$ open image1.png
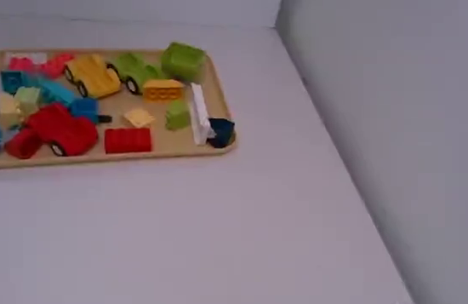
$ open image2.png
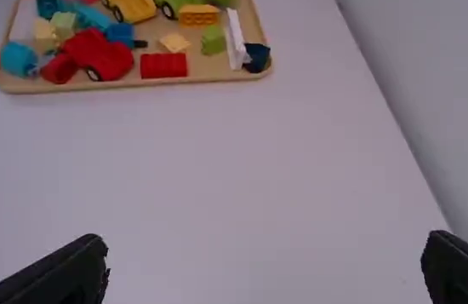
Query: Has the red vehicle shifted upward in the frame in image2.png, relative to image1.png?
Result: Yes
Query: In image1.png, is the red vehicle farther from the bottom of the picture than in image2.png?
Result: No
